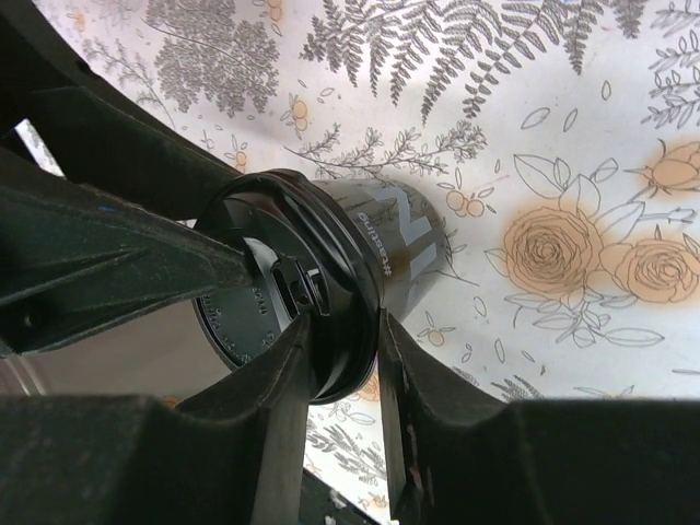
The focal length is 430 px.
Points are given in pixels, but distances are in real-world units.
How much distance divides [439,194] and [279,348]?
0.133 m

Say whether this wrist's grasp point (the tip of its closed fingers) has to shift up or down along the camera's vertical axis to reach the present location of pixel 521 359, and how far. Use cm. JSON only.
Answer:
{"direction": "down", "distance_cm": 2.6}

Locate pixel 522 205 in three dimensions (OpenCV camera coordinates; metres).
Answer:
(0.076, -0.028, 0.190)

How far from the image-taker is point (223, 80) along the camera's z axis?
0.273 metres

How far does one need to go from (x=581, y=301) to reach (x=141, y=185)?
0.194 meters

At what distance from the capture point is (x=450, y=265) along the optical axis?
0.719ft

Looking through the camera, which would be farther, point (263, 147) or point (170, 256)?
point (263, 147)

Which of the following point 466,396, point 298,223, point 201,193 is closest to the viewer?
point 466,396

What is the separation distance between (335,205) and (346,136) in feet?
0.356

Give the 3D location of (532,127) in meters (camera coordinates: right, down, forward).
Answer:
(0.076, -0.058, 0.178)

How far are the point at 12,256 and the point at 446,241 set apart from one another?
0.174 meters

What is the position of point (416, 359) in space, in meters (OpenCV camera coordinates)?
(0.015, 0.021, 0.100)

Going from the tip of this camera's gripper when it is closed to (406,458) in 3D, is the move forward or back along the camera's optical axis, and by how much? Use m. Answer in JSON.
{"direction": "back", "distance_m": 0.076}

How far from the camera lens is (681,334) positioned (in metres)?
0.169

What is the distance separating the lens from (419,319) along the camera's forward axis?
240 mm

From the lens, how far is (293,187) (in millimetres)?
138

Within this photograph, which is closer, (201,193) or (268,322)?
(268,322)

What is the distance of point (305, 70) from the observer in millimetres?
235

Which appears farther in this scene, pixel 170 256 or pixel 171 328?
pixel 171 328

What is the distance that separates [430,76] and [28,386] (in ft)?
0.866

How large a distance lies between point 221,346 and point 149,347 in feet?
0.437

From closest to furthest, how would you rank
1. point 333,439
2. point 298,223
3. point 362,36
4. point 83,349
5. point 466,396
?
point 466,396 < point 298,223 < point 362,36 < point 83,349 < point 333,439

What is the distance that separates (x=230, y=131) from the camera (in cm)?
28.3

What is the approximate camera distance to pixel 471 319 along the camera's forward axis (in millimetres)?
221

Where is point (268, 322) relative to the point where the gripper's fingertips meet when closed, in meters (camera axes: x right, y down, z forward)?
(-0.028, 0.000, 0.004)

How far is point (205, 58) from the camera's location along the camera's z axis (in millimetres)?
276

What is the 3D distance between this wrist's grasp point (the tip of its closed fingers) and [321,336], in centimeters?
1.3
